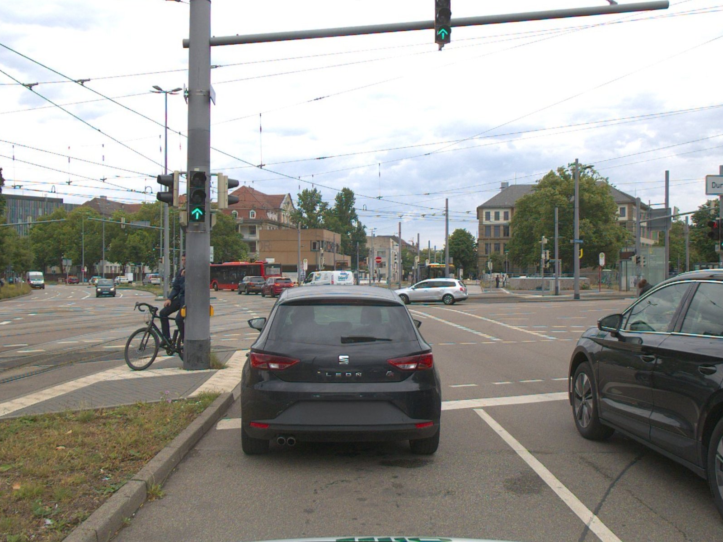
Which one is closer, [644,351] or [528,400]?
[644,351]

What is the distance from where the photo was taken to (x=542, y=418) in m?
8.23

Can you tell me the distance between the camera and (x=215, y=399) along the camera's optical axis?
27.8 ft

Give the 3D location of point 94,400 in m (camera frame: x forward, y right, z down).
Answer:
(9.14, -3.35, 1.55)

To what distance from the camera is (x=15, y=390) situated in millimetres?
10325

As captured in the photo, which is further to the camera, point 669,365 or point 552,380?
point 552,380

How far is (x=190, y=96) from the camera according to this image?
12284 millimetres

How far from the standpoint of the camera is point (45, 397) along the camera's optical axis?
9.57m

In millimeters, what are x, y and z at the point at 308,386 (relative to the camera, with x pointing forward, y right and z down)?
(5647, -406, 851)

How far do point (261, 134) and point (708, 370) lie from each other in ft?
78.0

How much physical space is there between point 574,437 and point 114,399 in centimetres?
560

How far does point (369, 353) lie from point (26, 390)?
22.3 feet

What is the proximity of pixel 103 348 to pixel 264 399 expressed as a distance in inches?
493

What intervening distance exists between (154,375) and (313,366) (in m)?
6.54

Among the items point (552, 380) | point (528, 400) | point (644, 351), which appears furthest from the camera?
point (552, 380)

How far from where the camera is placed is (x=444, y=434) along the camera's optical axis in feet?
19.5

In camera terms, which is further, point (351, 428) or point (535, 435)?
point (535, 435)

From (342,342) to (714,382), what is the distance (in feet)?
8.71

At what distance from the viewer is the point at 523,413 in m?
8.57

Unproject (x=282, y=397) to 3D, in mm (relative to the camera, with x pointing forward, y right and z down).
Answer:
(5595, -608, 926)

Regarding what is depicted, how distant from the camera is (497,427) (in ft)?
25.1

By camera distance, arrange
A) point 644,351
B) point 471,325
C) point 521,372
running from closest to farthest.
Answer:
point 644,351 → point 521,372 → point 471,325

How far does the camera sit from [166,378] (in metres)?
11.4
